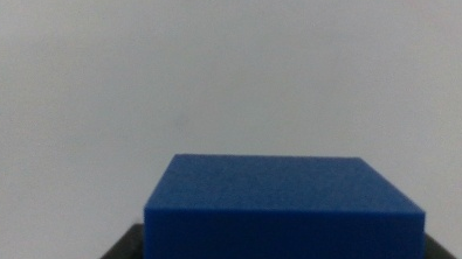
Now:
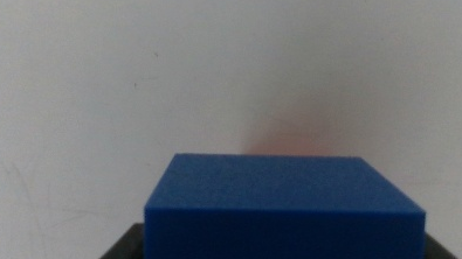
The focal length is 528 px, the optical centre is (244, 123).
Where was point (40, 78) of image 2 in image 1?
out of view
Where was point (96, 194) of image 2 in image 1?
out of view
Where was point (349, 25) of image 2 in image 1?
out of view
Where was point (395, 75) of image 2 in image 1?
out of view
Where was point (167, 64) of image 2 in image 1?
out of view
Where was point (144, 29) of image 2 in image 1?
out of view
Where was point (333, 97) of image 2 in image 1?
out of view
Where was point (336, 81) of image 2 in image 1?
out of view
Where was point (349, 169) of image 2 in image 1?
on the gripper
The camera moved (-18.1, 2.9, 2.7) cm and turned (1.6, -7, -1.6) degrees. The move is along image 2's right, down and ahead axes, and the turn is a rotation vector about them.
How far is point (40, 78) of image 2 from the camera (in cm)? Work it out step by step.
In image 1: out of view, so can't triangulate
Depth by eye ~ 26.9 cm
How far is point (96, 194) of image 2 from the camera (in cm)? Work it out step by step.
In image 1: out of view, so can't triangulate
Depth by eye ~ 26.9 cm
